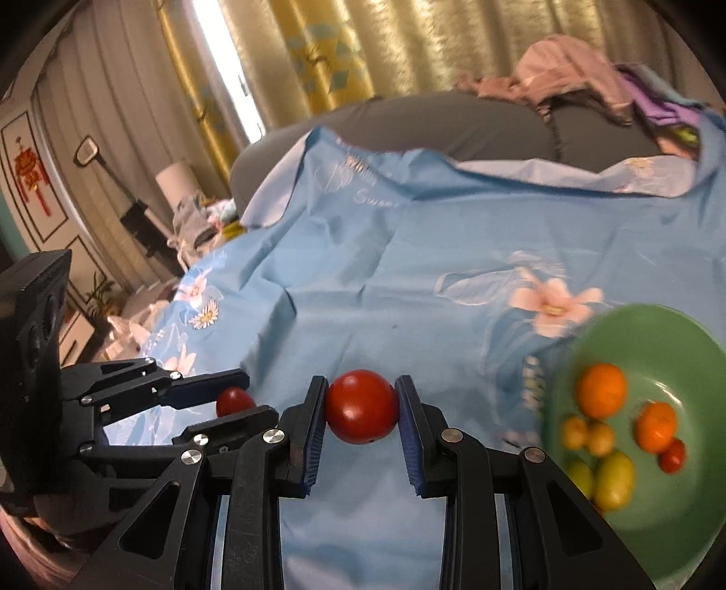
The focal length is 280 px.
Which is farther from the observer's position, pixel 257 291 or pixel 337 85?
pixel 337 85

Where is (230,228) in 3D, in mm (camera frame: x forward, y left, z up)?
(679, 358, 224)

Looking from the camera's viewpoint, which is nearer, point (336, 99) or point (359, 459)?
point (359, 459)

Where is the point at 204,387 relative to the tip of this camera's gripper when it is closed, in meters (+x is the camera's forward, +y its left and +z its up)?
(0.013, 0.094, -0.009)

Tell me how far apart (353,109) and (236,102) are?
622mm

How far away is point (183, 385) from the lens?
13.3 cm

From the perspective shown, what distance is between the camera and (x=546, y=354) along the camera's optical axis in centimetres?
18.6

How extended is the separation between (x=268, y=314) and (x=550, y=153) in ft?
1.833

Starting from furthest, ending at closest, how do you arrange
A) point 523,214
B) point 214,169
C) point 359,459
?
point 214,169
point 523,214
point 359,459

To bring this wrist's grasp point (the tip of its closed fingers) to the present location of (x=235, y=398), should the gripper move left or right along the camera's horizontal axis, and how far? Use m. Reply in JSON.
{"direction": "left", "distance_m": 0.073}

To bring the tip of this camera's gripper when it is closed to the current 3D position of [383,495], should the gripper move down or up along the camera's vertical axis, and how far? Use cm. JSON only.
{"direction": "down", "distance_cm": 10.3}

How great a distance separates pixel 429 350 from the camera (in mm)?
262

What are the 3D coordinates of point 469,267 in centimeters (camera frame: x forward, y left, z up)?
(31.7, -13.0, 5.2)

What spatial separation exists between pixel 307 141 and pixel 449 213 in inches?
12.56

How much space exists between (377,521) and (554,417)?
0.150 m

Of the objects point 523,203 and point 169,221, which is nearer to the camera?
point 523,203

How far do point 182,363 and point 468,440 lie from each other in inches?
15.78

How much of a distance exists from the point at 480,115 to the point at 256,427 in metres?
0.578

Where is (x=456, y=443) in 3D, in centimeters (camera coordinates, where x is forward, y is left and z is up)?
(7.3, -2.8, -3.9)

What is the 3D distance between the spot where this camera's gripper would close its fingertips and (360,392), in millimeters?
26

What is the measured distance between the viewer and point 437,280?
28.5 cm

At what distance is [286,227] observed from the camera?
20.39 inches

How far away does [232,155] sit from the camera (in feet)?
3.088

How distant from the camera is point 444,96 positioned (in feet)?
1.401

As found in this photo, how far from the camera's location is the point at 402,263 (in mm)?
350

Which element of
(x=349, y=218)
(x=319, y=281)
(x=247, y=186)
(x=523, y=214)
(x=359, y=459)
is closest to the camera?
(x=359, y=459)

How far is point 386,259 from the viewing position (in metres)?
0.365
